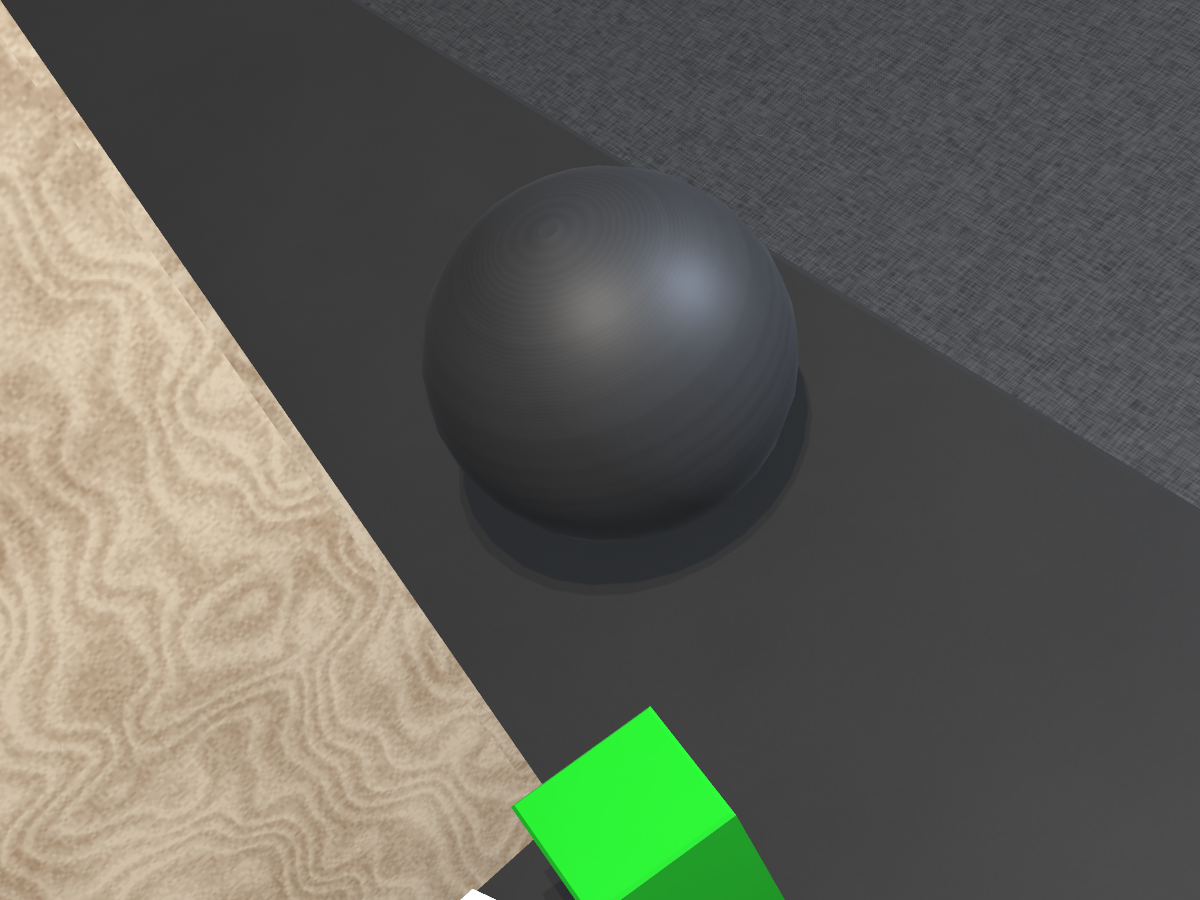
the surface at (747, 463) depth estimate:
43 cm
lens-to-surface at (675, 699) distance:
44 cm
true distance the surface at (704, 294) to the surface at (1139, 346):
105 cm
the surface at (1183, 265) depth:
145 cm
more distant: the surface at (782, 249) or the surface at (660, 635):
the surface at (782, 249)
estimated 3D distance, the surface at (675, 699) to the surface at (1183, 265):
108 cm
